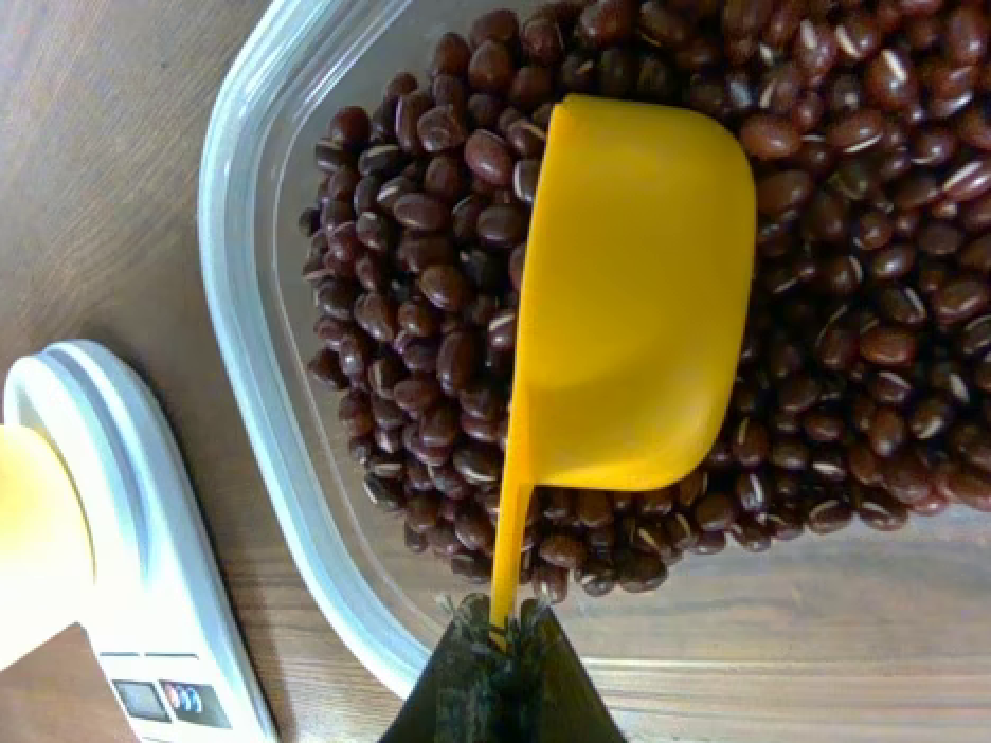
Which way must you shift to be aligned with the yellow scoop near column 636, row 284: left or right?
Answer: Right.
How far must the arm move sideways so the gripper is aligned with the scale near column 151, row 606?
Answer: Left: 17.0 centimetres.
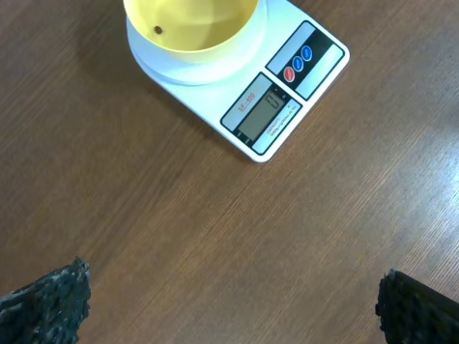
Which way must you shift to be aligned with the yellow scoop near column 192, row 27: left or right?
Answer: Left.
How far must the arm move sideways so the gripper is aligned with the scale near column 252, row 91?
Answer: Right: 1.4 centimetres.
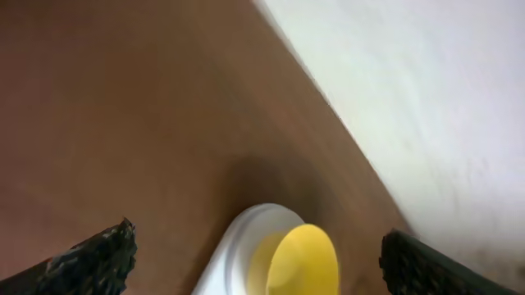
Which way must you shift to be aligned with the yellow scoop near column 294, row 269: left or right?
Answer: Right.
